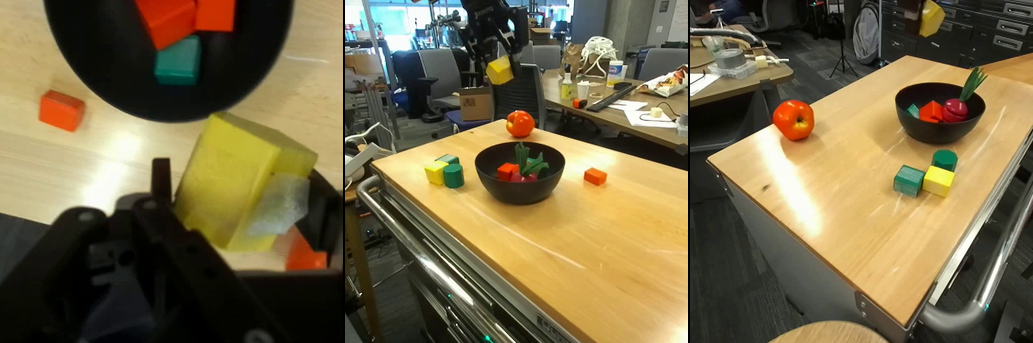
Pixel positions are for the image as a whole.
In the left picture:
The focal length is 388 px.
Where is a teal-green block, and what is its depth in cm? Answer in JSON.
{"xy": [178, 61], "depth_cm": 31.1}
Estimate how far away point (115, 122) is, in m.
0.392
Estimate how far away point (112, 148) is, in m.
0.410
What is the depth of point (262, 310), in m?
0.072
